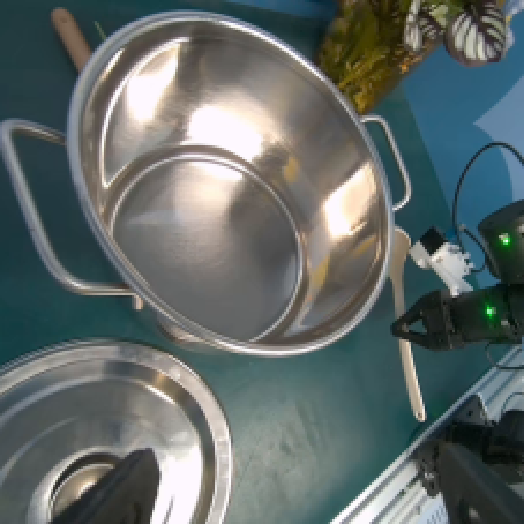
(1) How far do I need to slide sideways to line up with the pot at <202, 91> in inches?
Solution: left: 3.7
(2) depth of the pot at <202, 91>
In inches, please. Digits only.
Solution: 11.1
